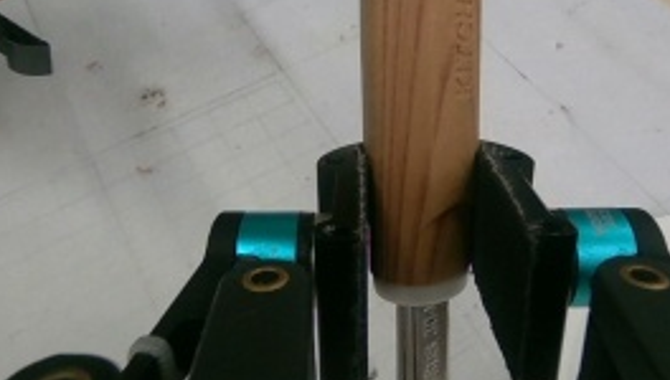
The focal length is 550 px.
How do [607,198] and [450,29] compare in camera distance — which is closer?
[450,29]

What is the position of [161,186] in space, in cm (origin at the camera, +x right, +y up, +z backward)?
(-9.6, 0.2, -31.2)

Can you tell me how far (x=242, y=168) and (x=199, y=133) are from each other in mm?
38

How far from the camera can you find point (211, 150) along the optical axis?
0.32 meters

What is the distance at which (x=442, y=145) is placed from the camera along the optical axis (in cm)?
9.3

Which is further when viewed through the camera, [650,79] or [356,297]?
[650,79]

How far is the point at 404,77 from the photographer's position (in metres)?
0.09

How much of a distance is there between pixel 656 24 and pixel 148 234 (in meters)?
0.35

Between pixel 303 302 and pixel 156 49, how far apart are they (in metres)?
0.34

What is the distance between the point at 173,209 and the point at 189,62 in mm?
110

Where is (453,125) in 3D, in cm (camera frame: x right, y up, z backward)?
(2.0, 1.1, -9.2)

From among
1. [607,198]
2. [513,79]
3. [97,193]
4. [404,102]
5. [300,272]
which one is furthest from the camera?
[513,79]

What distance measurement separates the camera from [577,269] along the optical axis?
73 millimetres

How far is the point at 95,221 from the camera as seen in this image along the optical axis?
0.30 m

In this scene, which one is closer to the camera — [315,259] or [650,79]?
[315,259]

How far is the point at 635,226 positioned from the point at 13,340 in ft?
0.93

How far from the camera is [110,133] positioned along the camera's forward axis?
333mm

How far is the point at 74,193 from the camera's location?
31.2 cm

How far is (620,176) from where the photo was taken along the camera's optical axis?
0.30 meters

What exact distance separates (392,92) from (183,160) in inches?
9.73

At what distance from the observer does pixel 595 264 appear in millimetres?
74

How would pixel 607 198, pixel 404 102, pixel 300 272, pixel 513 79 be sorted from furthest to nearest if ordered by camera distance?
pixel 513 79, pixel 607 198, pixel 404 102, pixel 300 272

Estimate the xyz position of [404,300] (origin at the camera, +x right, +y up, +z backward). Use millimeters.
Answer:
(13, -20, -99)
